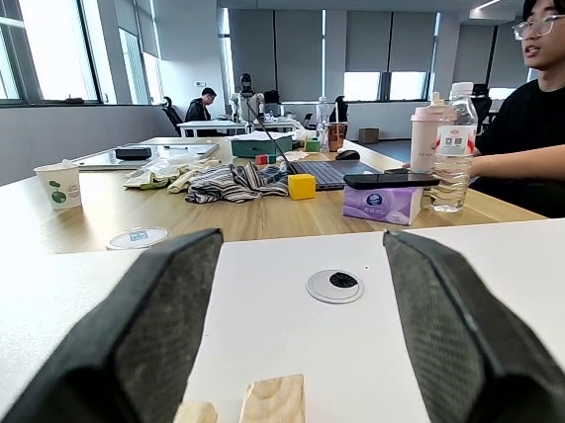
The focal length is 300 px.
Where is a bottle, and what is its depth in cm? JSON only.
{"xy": [458, 128], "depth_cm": 51.9}
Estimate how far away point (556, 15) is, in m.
0.745
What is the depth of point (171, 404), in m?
0.064
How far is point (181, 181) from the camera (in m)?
0.731
